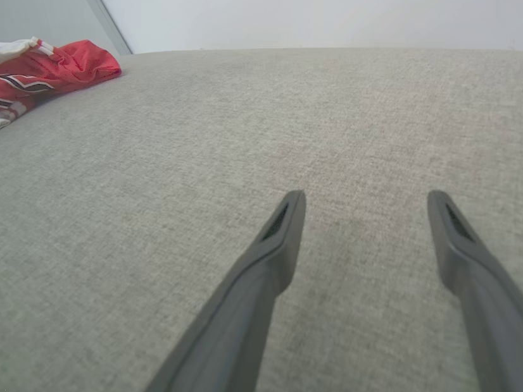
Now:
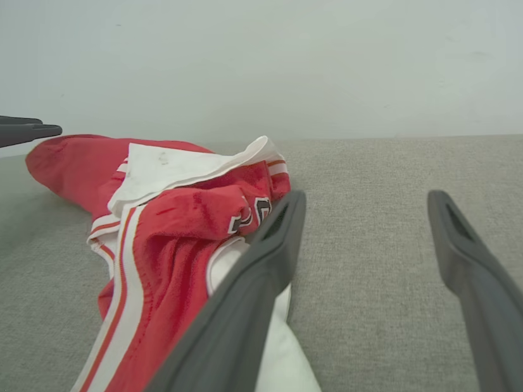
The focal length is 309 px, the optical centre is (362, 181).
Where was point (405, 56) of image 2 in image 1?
out of view
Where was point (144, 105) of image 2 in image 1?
[276, 5]
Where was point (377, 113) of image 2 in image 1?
out of view
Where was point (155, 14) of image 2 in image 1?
out of view
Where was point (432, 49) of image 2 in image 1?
out of view
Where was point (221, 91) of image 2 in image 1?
out of view
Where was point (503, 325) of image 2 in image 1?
on the gripper
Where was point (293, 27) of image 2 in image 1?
out of view
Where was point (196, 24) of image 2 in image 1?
out of view
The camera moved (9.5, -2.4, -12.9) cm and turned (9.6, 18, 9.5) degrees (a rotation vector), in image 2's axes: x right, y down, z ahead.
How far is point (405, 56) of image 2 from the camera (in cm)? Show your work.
Same point in image 1: out of view, so can't triangulate
Depth: about 54.2 cm
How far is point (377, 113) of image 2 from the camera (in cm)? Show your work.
Same point in image 1: out of view, so can't triangulate
Depth: about 60.0 cm
